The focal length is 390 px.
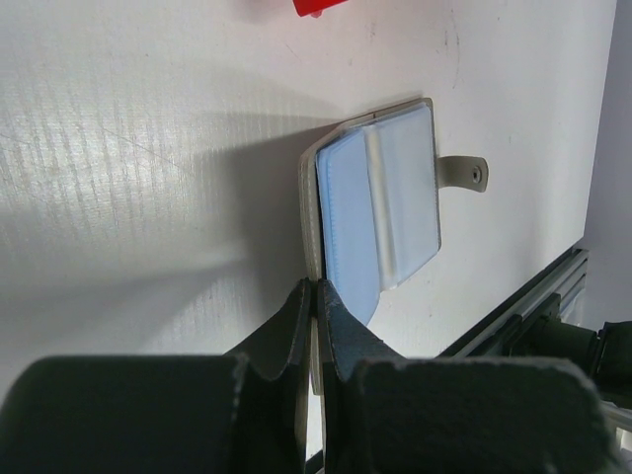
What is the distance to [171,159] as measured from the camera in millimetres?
135

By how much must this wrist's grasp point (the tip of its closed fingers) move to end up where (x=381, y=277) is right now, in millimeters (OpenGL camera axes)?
(35, -2, -61)

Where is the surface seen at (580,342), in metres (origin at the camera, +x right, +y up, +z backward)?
(0.299, -0.114, -0.441)

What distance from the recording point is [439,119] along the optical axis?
0.258 meters

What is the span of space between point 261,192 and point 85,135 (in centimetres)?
6.8

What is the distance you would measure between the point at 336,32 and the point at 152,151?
0.106 meters

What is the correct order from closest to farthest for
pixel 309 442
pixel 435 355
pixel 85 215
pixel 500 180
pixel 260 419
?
pixel 260 419, pixel 309 442, pixel 85 215, pixel 435 355, pixel 500 180

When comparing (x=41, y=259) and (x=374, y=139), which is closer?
(x=41, y=259)

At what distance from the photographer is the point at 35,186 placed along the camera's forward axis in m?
0.108

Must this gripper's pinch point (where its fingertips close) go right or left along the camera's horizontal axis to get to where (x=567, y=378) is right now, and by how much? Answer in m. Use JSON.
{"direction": "right", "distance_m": 0.023}

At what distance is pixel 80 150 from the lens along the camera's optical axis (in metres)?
0.115

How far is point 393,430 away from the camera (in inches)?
1.16

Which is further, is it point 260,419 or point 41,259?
point 41,259

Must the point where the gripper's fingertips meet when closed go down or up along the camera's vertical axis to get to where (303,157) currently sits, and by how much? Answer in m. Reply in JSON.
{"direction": "up", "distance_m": 0.052}

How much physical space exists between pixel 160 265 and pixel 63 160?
4.5 cm

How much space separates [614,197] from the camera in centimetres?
64.3

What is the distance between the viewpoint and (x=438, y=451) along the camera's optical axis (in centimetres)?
2.9

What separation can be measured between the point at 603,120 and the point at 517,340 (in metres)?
0.430

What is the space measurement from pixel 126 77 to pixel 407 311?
0.214m

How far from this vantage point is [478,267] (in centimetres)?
34.5

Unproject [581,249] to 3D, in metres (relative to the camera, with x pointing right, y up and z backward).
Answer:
(0.472, -0.011, -0.693)

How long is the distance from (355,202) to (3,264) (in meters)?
0.127

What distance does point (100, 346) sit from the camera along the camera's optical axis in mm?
127

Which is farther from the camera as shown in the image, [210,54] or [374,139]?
[374,139]

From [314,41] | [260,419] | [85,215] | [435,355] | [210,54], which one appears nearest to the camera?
[260,419]

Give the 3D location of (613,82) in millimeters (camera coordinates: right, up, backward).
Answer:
(462, 253, -602)

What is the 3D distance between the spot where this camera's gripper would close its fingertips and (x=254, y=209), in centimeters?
4.3
